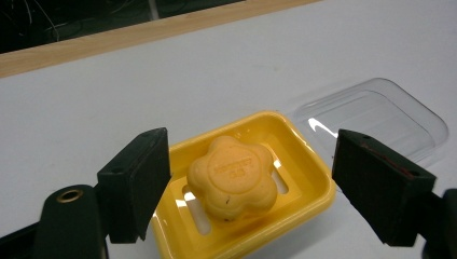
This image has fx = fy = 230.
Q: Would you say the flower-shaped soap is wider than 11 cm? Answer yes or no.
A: no
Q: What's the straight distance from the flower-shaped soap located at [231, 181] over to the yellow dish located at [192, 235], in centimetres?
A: ~5.4 cm
